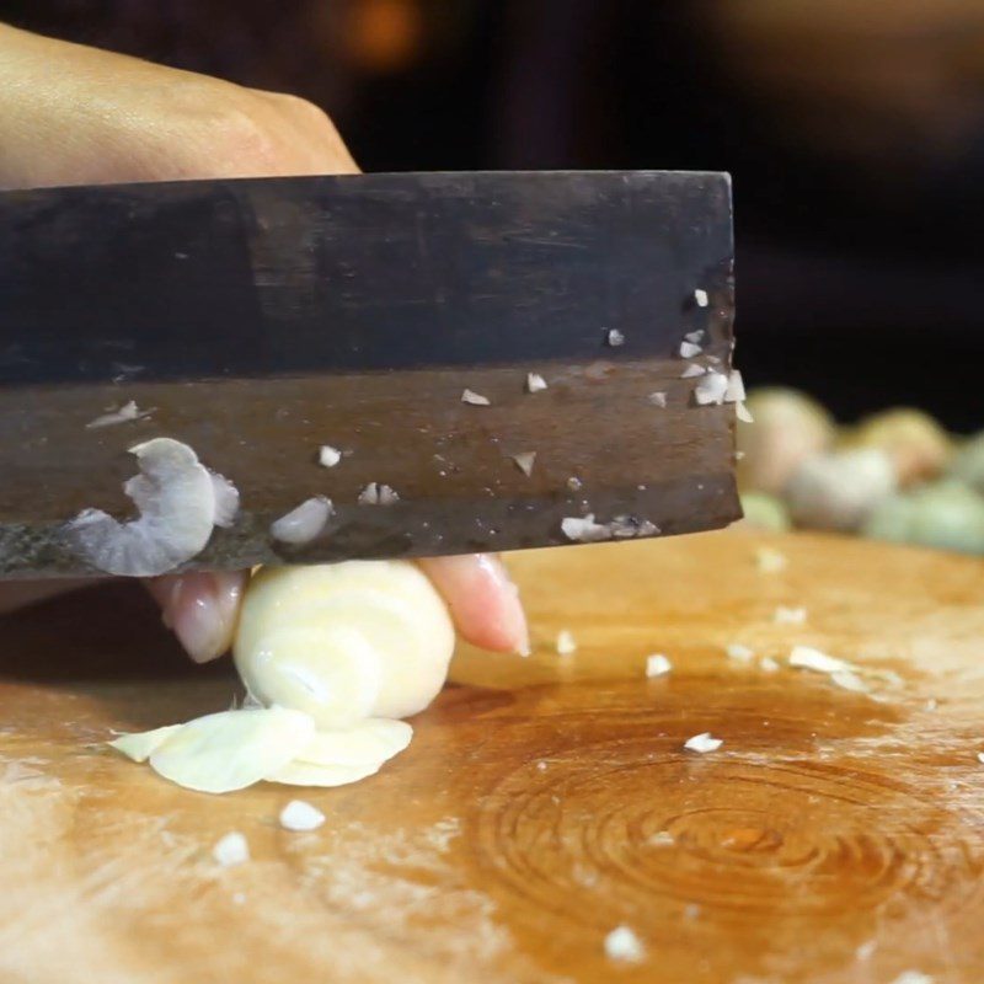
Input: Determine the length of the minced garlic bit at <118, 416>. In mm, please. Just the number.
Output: 12
